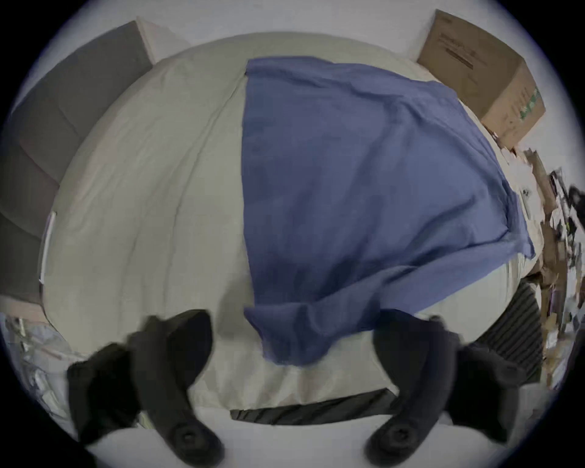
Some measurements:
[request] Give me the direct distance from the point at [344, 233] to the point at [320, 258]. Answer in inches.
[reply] About 1.0 inches.
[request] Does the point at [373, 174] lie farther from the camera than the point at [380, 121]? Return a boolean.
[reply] False
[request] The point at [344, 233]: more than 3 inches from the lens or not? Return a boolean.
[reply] True
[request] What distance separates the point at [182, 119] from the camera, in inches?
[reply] Looks like 5.9 inches.
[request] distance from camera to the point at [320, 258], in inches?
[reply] It's roughly 4.5 inches from the lens.
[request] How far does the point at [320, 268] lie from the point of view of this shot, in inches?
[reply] I'd say 4.4 inches.
